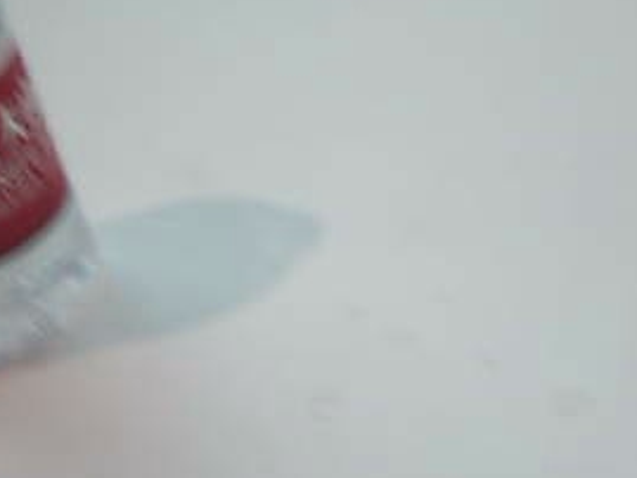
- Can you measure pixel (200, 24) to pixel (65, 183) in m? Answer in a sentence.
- It comes to 0.194 meters.
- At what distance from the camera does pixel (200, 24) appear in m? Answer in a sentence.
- Its depth is about 0.500 meters.
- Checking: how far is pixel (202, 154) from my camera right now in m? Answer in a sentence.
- The camera is 0.410 meters from pixel (202, 154).
